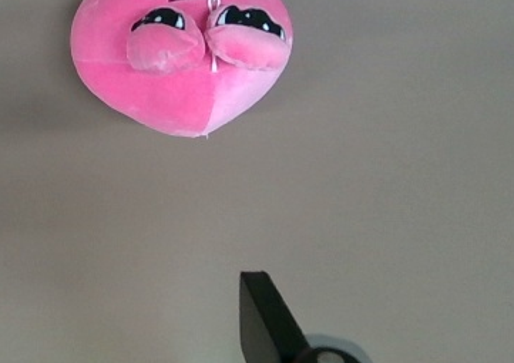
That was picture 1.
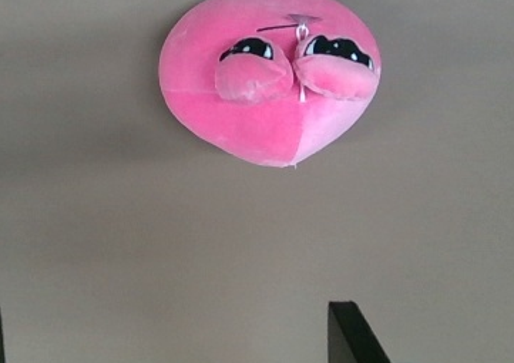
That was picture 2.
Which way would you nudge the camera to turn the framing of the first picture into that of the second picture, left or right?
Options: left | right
left
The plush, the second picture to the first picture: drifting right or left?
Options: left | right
left
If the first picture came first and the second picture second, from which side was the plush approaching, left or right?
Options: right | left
left
